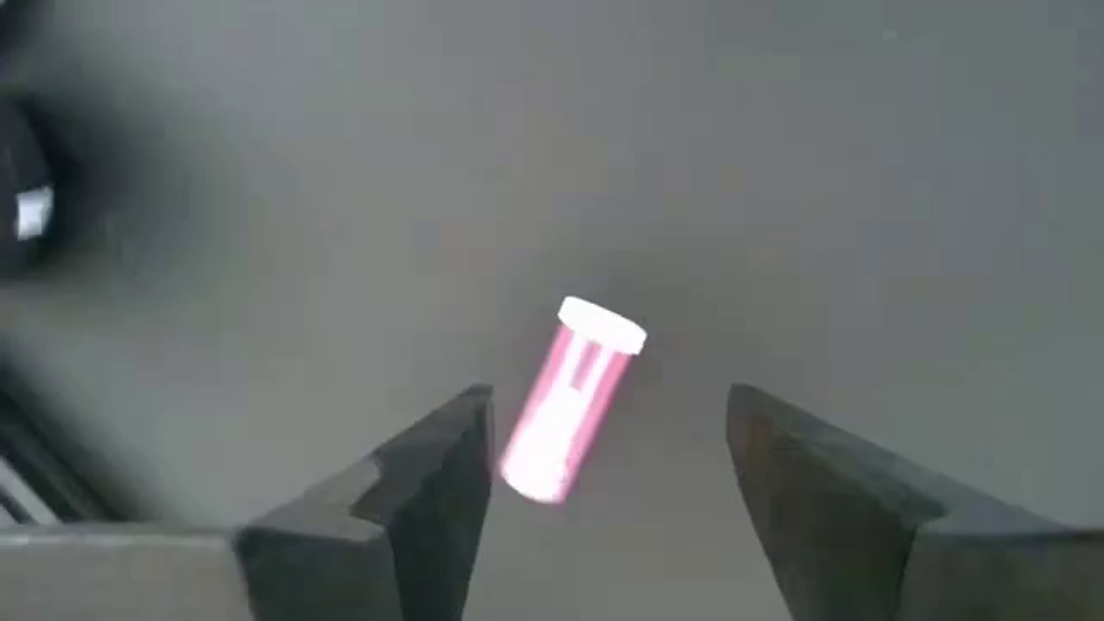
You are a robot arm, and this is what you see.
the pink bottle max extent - 0.066 m.
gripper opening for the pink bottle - 0.026 m.
